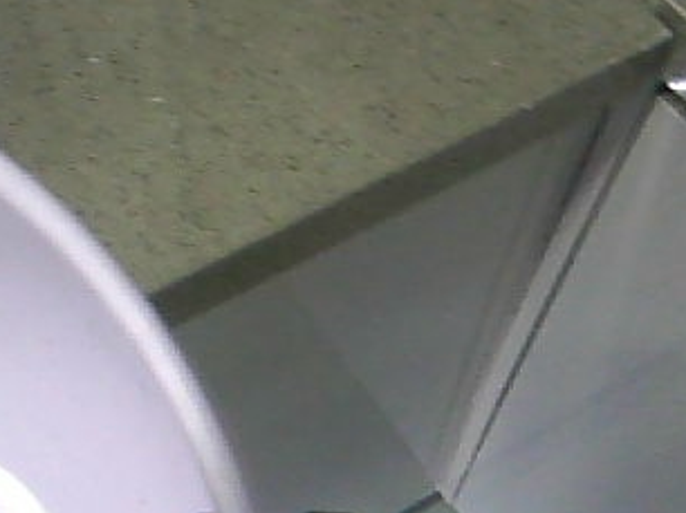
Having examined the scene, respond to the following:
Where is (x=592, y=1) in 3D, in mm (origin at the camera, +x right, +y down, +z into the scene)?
(123, -126, 570)

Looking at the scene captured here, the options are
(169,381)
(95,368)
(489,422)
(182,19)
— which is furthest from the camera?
(489,422)

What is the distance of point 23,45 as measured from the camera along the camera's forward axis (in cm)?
54.3

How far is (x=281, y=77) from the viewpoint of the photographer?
21.18 inches

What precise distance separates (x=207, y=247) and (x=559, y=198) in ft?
0.84

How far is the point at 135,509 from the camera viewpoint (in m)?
0.14

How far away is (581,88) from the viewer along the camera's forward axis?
0.56 metres

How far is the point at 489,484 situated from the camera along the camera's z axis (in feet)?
3.21

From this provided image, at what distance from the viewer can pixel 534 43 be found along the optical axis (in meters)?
0.56

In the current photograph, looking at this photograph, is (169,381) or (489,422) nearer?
(169,381)

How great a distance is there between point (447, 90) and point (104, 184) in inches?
6.63

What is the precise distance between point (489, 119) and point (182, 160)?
0.475 ft

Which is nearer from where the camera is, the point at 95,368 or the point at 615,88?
the point at 95,368

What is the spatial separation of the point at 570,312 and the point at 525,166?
178 mm

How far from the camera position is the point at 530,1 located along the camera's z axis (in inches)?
22.46

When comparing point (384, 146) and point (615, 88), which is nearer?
point (384, 146)

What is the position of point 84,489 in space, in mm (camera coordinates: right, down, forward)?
(-36, 32, 150)

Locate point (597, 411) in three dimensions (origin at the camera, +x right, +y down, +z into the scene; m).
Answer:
(0.171, 0.105, 0.757)

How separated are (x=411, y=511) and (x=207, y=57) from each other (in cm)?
65.6

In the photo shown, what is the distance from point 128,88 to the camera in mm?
529

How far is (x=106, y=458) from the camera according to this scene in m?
0.15

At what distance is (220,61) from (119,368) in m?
0.42

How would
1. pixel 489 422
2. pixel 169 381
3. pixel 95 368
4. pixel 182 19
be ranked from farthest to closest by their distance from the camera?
pixel 489 422 → pixel 182 19 → pixel 95 368 → pixel 169 381
